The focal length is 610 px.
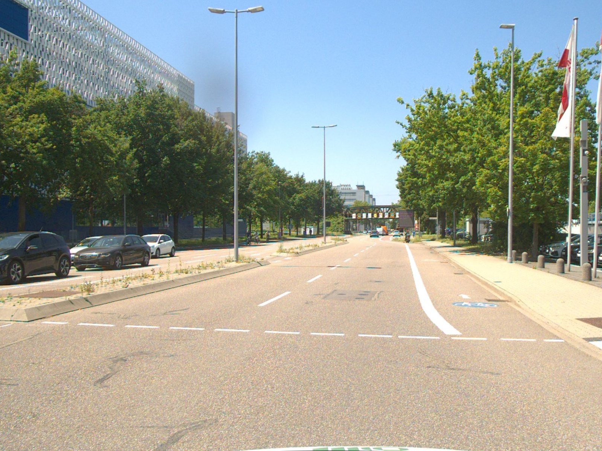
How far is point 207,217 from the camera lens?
7943 cm

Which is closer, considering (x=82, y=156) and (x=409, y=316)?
(x=409, y=316)

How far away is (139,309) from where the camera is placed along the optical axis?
11.5m

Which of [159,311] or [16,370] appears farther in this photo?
[159,311]

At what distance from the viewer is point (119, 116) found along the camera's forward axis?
5958 centimetres

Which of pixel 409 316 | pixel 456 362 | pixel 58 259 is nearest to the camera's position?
pixel 456 362

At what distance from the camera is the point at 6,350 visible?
7602 mm

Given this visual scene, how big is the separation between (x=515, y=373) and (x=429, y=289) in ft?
33.1

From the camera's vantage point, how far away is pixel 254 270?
74.1 feet

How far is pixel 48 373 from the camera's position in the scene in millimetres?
6472

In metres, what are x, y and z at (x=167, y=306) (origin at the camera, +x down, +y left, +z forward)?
(1.51, 2.60, 12.04)

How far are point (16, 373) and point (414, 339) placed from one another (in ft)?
16.6

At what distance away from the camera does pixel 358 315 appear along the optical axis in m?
11.1

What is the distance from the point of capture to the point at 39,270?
20.3 metres

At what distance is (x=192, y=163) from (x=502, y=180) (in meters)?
39.1

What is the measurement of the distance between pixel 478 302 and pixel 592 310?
2.51 meters

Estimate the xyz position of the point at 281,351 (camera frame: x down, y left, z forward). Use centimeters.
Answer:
(150, 24, 765)

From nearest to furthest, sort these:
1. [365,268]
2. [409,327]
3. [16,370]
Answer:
[16,370] < [409,327] < [365,268]

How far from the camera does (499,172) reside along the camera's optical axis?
2827cm

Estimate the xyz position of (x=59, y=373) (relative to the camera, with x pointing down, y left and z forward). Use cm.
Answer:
(147, 253, 649)

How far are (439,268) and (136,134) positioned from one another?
141 feet

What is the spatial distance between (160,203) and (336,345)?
56384 mm

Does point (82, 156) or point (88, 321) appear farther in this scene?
point (82, 156)
